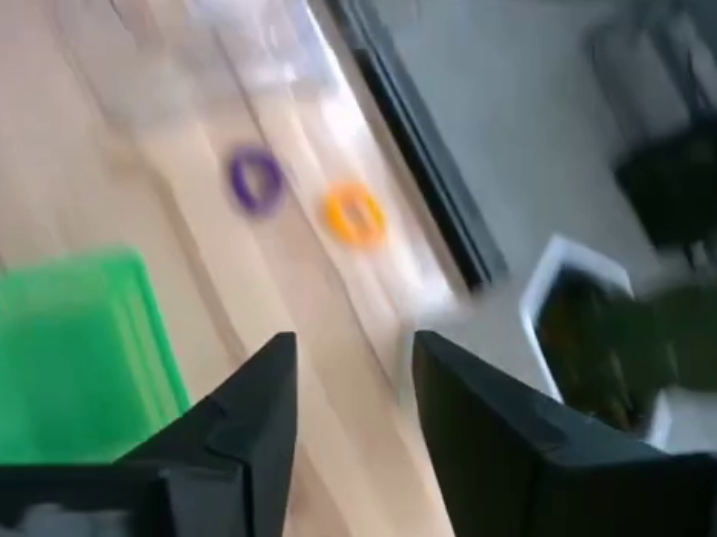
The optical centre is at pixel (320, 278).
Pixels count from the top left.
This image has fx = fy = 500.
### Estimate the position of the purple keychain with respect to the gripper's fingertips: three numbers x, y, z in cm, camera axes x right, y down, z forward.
(-6.2, -10.9, 28.7)

